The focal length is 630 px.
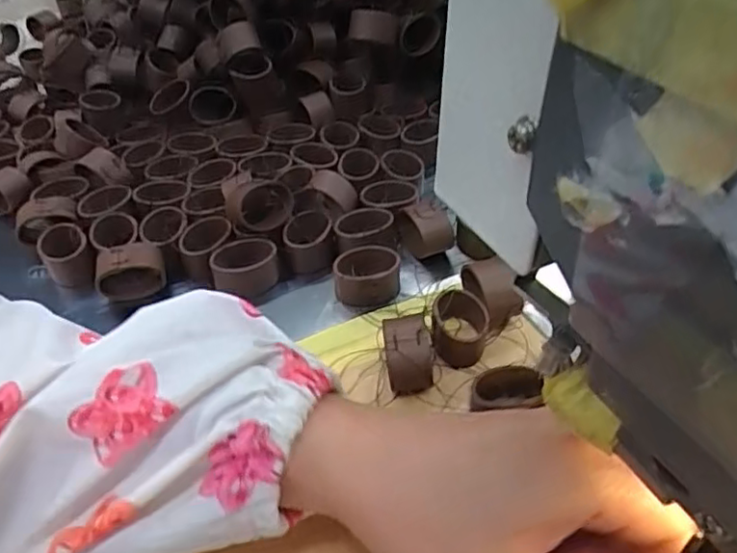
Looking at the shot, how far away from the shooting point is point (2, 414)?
0.598ft

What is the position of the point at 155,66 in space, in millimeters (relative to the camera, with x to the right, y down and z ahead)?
(-146, -144, 432)

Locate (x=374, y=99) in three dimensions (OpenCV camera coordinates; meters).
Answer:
(0.004, -0.117, 0.418)

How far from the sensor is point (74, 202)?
342 millimetres

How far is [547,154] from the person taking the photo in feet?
0.387

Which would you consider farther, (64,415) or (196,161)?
(196,161)

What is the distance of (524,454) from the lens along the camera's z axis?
18.2 cm

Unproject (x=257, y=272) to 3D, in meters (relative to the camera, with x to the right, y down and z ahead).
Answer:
(-0.055, -0.002, 0.312)

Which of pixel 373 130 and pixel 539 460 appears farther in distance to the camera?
pixel 373 130

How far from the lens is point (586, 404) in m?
0.171

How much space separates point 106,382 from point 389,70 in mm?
305

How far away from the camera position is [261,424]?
180 mm

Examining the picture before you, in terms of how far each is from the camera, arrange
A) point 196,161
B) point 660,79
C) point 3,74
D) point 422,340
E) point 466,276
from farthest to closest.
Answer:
point 3,74 → point 196,161 → point 466,276 → point 422,340 → point 660,79

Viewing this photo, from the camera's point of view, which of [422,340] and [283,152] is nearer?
[422,340]

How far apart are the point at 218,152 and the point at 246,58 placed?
0.064 metres

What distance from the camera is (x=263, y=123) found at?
1.318 feet

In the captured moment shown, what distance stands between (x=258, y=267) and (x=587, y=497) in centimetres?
18.6

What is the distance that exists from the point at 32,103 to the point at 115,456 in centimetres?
35.5

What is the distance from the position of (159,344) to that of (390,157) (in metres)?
0.215

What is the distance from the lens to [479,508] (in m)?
0.177

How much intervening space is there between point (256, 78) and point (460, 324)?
0.209m

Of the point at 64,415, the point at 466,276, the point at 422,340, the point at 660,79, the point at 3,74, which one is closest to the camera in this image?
the point at 660,79

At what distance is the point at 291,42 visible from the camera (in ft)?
1.360
